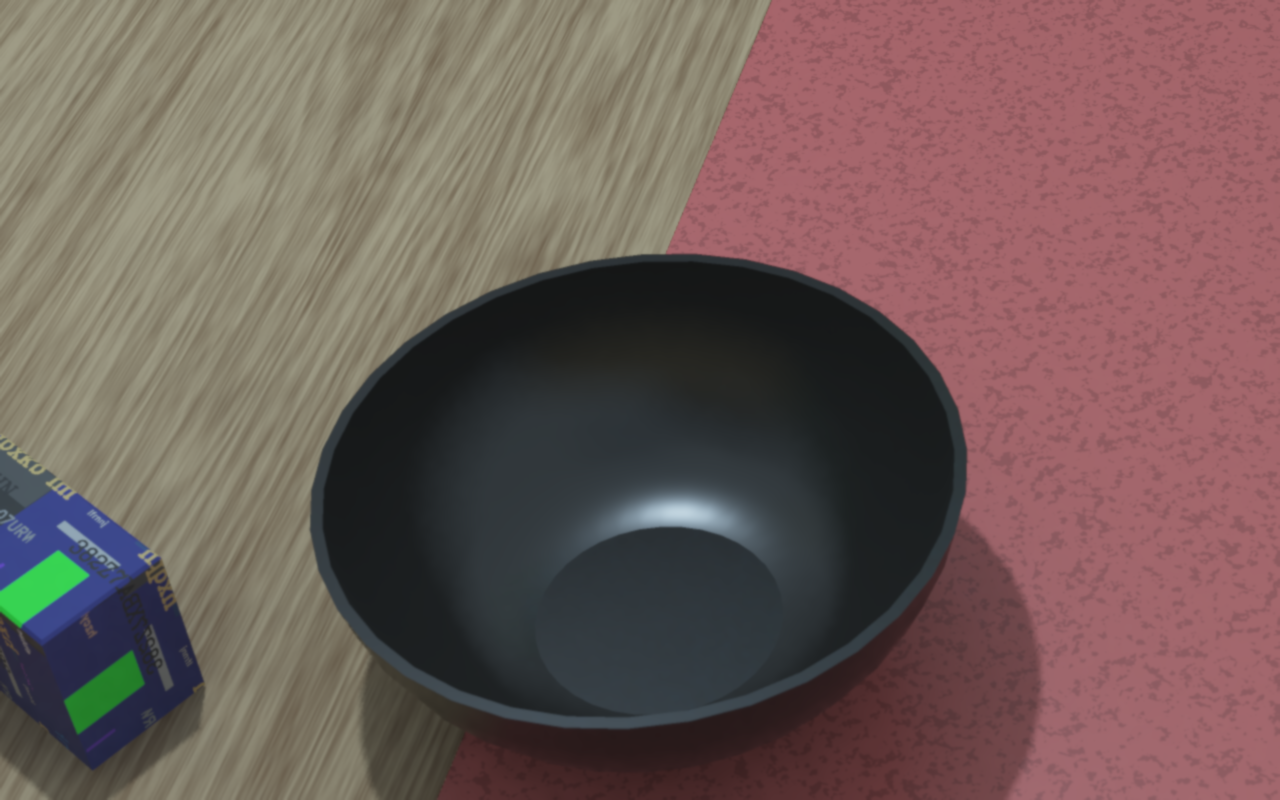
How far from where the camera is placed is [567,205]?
778 millimetres

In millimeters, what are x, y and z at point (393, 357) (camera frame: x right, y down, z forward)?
(-62, -11, 652)

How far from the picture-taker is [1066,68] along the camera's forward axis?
800mm

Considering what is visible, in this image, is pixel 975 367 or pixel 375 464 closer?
pixel 375 464

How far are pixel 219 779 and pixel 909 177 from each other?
277 millimetres

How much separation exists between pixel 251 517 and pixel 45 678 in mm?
92

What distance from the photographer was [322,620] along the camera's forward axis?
668mm

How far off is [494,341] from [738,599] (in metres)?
0.091

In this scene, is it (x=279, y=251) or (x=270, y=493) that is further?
(x=279, y=251)

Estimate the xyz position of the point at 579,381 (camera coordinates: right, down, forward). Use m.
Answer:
(-0.016, -0.005, 0.679)

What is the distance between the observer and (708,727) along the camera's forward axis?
0.563m

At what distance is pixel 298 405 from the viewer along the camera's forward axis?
2.385 feet

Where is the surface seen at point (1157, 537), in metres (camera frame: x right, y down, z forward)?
(0.130, 0.035, 0.658)

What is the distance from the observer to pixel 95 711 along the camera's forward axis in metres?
0.630

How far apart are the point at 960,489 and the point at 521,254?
0.207 metres

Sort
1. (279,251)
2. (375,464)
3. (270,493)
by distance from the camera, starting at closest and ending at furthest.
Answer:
(375,464) → (270,493) → (279,251)

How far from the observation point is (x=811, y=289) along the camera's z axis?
2.148 feet

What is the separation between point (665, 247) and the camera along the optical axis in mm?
759

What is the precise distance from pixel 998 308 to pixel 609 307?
0.119 metres

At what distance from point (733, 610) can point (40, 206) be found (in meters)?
0.283

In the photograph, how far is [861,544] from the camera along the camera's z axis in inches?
25.46

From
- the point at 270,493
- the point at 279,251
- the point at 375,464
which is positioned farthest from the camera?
the point at 279,251

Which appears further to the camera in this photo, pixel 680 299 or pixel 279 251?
pixel 279 251
